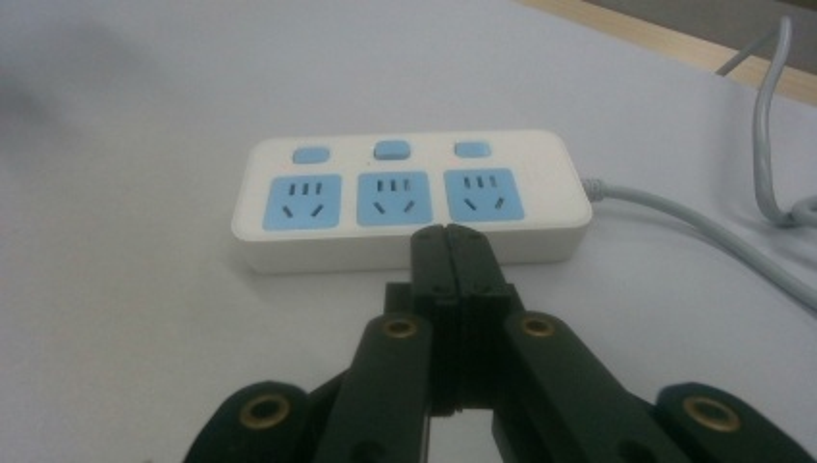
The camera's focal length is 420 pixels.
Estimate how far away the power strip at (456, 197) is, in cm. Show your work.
Actual size ≈ 16.5 cm
Edges: (238, 207), (585, 192)
Apparent size = √((585 - 238)² + (207 - 192)²) = 347 px
Depth = focal length × actual size / apparent size = 420 × 16.5 / 347 = 20.0 cm
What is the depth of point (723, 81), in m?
0.32
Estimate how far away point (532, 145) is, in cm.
22.3
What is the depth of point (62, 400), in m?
0.17
